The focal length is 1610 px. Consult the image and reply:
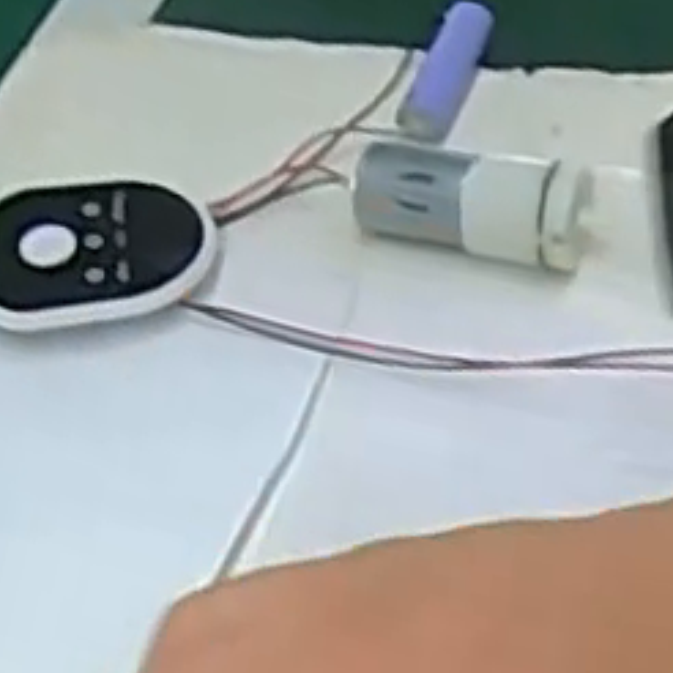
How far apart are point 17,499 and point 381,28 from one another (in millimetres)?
358

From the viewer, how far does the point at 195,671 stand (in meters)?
0.23

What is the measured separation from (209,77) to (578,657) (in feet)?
1.03

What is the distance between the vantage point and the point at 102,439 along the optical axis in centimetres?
37.5

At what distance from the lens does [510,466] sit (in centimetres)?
36.8

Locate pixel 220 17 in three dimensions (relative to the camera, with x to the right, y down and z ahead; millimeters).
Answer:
(-49, -134, 680)

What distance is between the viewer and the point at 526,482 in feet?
1.20

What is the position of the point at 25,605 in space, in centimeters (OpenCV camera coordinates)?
(-6.4, 5.6, 34.5)

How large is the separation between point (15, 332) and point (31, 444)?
0.112 ft

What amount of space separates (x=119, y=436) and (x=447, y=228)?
9.6cm

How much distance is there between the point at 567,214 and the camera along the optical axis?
39.2 centimetres

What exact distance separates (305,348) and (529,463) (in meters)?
0.06

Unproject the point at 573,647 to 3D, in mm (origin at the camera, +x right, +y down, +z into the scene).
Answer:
(31, 41, 211)

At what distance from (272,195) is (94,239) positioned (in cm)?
4.7

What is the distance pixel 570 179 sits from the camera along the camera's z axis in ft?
1.29

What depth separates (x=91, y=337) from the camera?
0.39 meters

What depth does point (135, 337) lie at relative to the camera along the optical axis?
0.39 m

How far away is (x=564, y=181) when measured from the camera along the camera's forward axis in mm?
394
